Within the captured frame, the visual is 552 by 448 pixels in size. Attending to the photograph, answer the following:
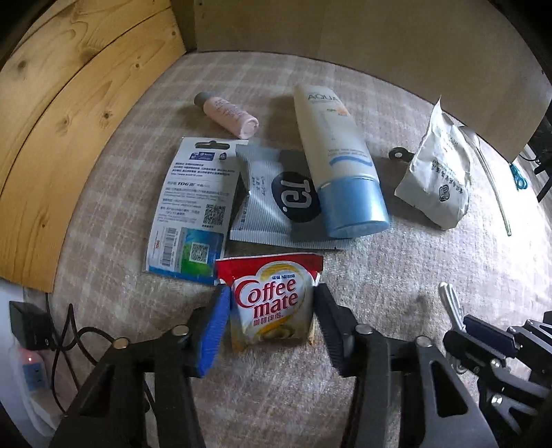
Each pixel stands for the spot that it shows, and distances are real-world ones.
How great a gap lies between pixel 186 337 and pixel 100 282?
4.25 inches

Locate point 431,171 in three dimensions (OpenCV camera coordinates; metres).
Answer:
(0.104, -0.040, 0.107)

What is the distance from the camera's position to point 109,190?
0.140 meters

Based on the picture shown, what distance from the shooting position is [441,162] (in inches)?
4.06

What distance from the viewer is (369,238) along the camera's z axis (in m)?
0.127

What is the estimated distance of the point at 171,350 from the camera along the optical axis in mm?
62

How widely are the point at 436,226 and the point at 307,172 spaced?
111 mm

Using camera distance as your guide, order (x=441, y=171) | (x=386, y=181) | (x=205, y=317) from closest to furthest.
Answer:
(x=205, y=317), (x=441, y=171), (x=386, y=181)

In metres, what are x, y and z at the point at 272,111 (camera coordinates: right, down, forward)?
(-0.001, -0.102, 0.159)

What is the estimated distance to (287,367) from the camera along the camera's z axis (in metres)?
0.105

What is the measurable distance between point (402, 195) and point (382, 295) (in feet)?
0.227

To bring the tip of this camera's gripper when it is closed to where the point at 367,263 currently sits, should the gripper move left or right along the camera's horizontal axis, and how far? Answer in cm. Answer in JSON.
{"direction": "right", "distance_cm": 5.9}

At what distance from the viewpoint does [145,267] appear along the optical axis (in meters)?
0.121

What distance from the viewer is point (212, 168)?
0.135 meters

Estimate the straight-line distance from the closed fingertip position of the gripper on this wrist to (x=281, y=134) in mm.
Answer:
112

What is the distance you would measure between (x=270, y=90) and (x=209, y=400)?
0.829 feet

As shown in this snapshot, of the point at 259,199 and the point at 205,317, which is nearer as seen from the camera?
the point at 205,317

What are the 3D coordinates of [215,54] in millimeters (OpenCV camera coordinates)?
(-76, -231, 196)

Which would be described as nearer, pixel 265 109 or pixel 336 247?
pixel 336 247

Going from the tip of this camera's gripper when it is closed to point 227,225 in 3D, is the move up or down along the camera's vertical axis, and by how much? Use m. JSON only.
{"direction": "up", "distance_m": 0.039}

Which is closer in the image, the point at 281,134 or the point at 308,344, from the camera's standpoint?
the point at 308,344

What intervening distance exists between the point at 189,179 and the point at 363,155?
11.3 cm

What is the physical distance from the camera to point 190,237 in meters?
0.122

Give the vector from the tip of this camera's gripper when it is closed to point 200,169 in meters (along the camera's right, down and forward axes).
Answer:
(-0.049, -0.077, 0.004)

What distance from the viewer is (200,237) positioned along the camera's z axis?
0.122 metres

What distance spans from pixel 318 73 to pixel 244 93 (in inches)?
3.47

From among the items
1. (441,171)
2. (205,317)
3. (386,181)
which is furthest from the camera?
(386,181)
